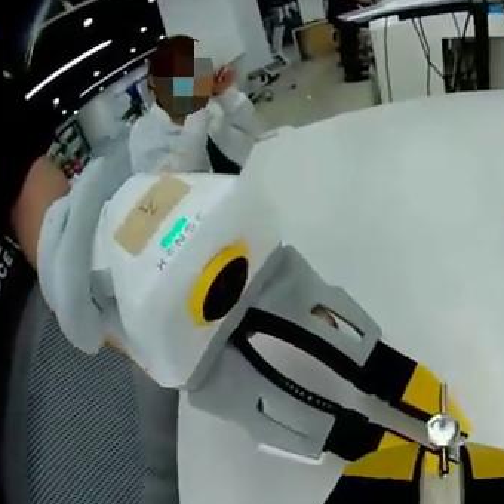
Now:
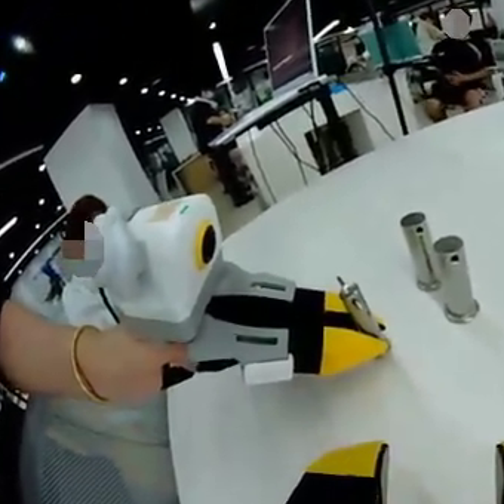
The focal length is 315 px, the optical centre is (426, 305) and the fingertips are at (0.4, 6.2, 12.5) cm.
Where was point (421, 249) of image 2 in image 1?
out of view
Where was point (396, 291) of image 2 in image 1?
[501, 280]
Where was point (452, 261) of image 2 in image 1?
out of view
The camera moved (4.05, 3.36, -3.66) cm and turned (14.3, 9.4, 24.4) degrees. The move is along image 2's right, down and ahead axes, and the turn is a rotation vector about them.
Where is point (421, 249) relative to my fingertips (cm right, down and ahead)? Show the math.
Same point in image 1: out of view, so can't triangulate
Depth ≈ 23.6 cm
Right of the camera = (x - centre x) * depth / focal length = (421 - 426) * 23.6 / 315 = -0.4 cm
Down from the camera = (y - centre y) * depth / focal length = (249 - 305) * 23.6 / 315 = -4.2 cm
From the fingertips = (right, down, depth) - fingertips = (-0.4, -4.2, 23.6) - (0.4, 6.2, 12.5) = (-0.8, -10.4, 11.1) cm
Between the fingers? no
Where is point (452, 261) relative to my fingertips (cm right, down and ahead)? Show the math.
Same point in image 1: out of view, so can't triangulate
Depth ≈ 19.5 cm
Right of the camera = (x - centre x) * depth / focal length = (452 - 426) * 19.5 / 315 = 1.6 cm
Down from the camera = (y - centre y) * depth / focal length = (261 - 305) * 19.5 / 315 = -2.7 cm
From the fingertips = (right, down, depth) - fingertips = (1.6, -2.7, 19.5) - (0.4, 6.2, 12.5) = (1.2, -8.9, 7.0) cm
Between the fingers? no
